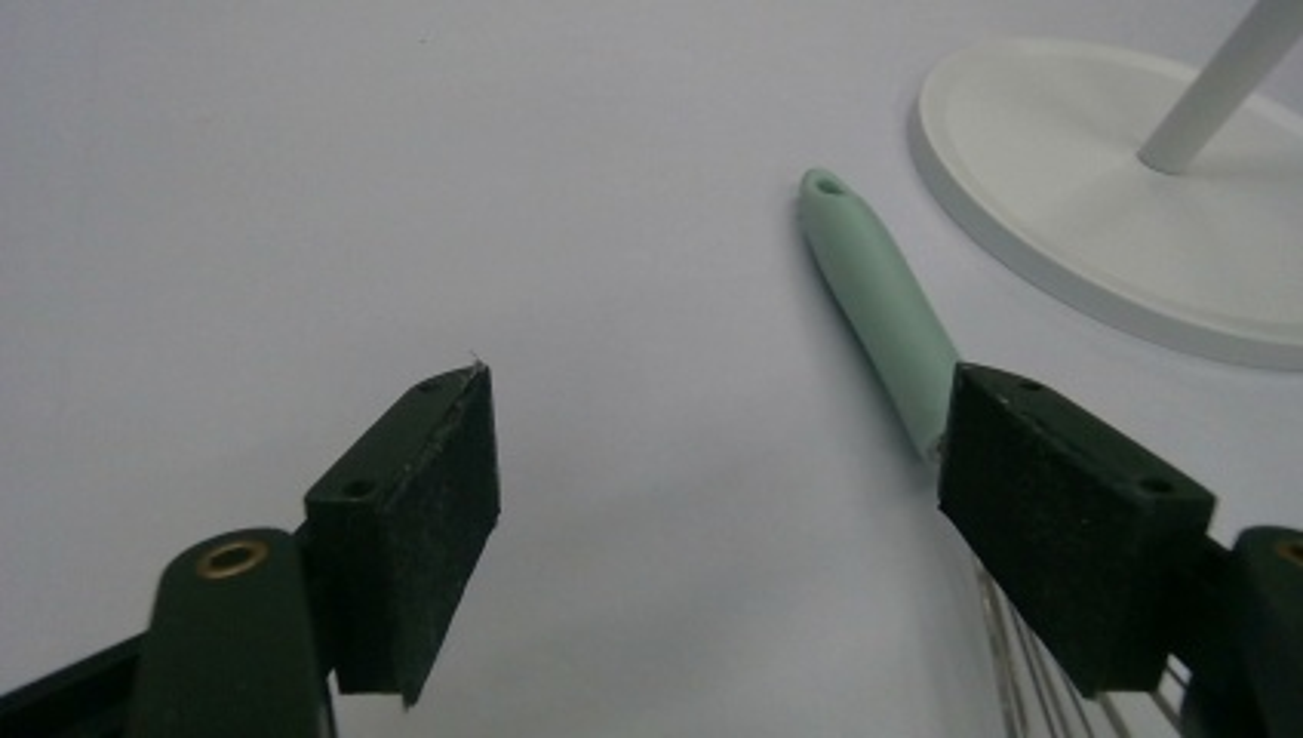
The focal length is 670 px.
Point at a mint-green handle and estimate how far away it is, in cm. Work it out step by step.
Pixel: (883, 309)
Opposite edges: (851, 327), (921, 289)
Size in pixels = sqrt((921 - 851)**2 + (327 - 289)**2) = 80 px
Actual size ~ 2.3 cm
Depth = focal length * actual size / size in pixels = 670 * 2.3 / 80 = 19.3 cm
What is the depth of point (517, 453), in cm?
17.9
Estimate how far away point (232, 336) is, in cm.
19.4
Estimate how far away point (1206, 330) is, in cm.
22.1
